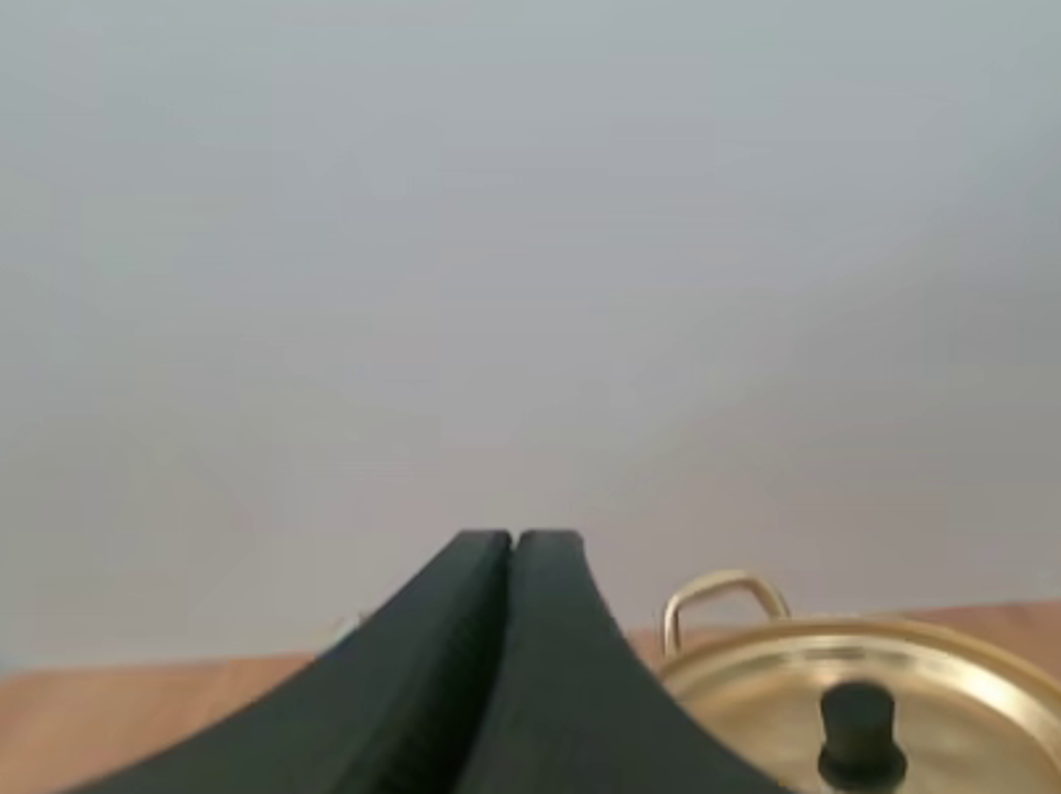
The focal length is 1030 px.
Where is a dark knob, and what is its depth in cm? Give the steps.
Position in the image: (859, 710)
Edges: (863, 681), (863, 787)
Span in the image = 787 - 681 = 106 px
Physical span ≈ 3.1 cm
Depth = focal length · physical span / span in the image = 1030 · 3.1 / 106 = 30.1 cm
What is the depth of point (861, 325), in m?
0.49
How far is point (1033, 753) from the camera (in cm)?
33.1
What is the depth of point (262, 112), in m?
0.45
